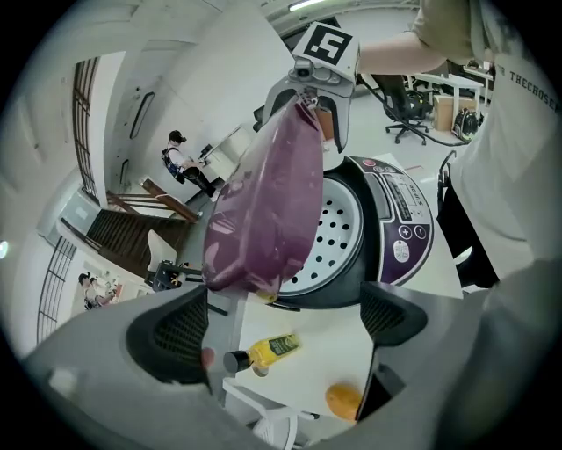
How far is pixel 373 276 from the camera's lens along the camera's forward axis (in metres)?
0.109

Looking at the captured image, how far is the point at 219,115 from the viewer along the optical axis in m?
1.871

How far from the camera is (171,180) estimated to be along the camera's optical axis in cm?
295.6

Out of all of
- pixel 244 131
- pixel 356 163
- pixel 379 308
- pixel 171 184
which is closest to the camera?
pixel 379 308

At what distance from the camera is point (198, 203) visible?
3.085 m

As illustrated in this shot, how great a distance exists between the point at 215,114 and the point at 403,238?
292.8 cm

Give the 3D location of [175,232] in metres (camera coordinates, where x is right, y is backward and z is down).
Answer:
(-2.404, -2.477, 0.255)

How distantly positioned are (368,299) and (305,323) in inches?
10.98

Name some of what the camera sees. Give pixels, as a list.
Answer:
- yellow bottle (264, 351)

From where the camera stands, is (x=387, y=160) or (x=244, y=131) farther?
(x=244, y=131)

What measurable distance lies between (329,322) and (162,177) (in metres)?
4.582

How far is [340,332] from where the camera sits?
23.4cm

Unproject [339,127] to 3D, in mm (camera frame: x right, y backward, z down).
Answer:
(83, -163, -138)

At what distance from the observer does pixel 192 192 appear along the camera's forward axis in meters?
3.372

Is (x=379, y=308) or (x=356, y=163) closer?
(x=379, y=308)

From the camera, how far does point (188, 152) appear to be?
2.393m

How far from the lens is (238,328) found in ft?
2.684

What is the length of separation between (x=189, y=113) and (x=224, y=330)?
3297mm
